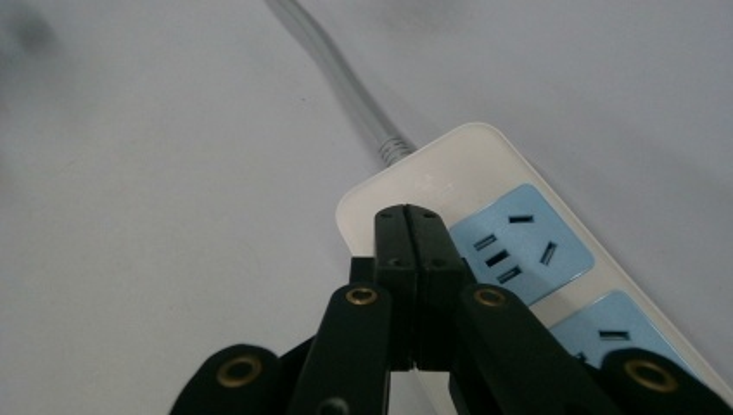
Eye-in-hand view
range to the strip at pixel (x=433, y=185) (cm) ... 13.7
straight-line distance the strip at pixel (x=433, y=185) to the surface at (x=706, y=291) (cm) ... 10.2
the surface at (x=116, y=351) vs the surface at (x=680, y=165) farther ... surface at (x=116, y=351)
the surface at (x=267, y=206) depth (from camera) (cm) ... 18.2
